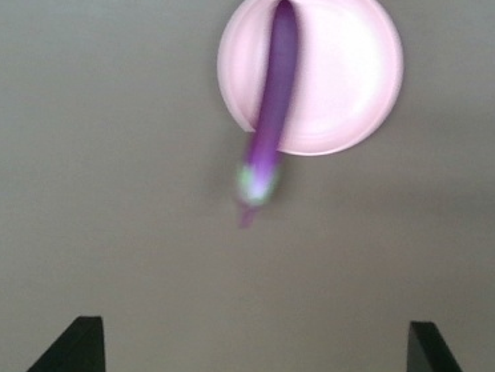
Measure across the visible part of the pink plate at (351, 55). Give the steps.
Actual span ≈ 20.3 cm
Opposite edges: (232, 18), (390, 109)
Span in the image = sqrt((390 - 232)^2 + (109 - 18)^2) = 182 px
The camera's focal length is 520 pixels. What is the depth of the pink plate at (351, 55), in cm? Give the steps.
Distance from the camera = focal length * actual span / span in the image = 520 * 20.3 / 182 = 58.0 cm
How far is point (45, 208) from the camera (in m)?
0.638
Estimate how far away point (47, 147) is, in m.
0.621
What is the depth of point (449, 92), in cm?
60.0
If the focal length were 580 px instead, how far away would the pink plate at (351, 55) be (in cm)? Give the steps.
Distance from the camera = focal length * actual span / span in the image = 580 * 20.3 / 182 = 64.7 cm
